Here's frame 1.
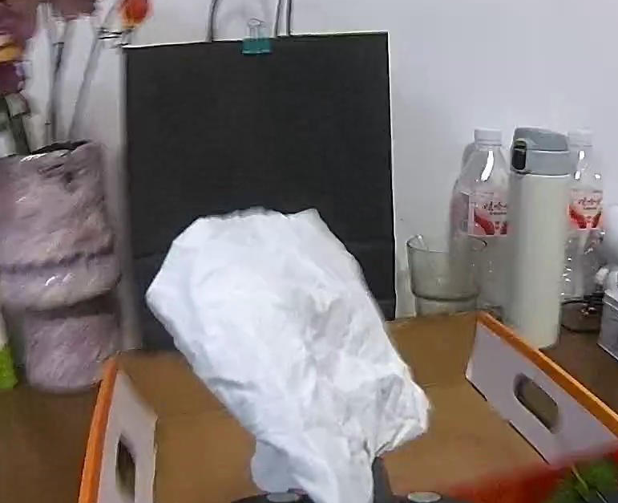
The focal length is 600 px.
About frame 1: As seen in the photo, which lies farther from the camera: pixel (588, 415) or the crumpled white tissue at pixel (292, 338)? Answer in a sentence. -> Checking pixel (588, 415) against the crumpled white tissue at pixel (292, 338), the farther from the camera turns out to be pixel (588, 415).
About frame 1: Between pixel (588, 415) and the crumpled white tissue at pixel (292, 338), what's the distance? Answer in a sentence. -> The vector from pixel (588, 415) to the crumpled white tissue at pixel (292, 338) has a length of 12.7 inches.
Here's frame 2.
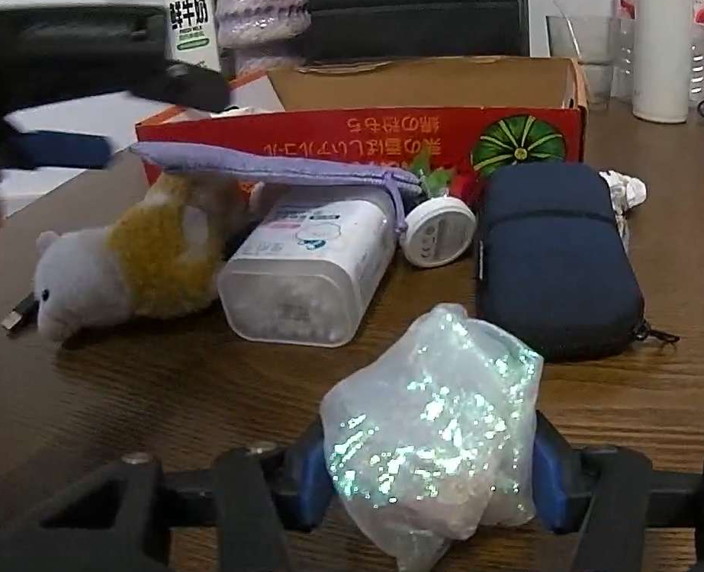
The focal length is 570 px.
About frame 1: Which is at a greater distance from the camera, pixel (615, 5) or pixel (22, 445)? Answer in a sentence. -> Between pixel (615, 5) and pixel (22, 445), the object deeper in the scene is pixel (615, 5).
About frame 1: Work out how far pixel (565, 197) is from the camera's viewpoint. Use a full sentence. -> The distance between the camera and pixel (565, 197) comes out to 22.1 inches.
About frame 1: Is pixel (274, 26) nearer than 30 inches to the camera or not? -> Yes.
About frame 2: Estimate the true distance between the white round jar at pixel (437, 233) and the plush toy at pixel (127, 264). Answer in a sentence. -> Taking depth into account, the white round jar at pixel (437, 233) and the plush toy at pixel (127, 264) are 6.1 inches apart.
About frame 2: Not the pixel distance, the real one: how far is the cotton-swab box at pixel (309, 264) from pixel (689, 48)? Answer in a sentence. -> The cotton-swab box at pixel (309, 264) and pixel (689, 48) are 19.2 inches apart.
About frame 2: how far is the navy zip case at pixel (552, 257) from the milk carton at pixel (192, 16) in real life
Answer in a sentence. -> The distance from the milk carton at pixel (192, 16) to the navy zip case at pixel (552, 257) is 26.1 inches.
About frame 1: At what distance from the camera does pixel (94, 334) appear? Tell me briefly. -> Pixel (94, 334) has a depth from the camera of 22.4 inches.
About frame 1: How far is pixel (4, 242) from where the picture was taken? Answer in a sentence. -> By my estimate, pixel (4, 242) is 20.3 inches from the camera.
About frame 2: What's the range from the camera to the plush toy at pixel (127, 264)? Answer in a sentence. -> The plush toy at pixel (127, 264) is at a depth of 10.2 inches.
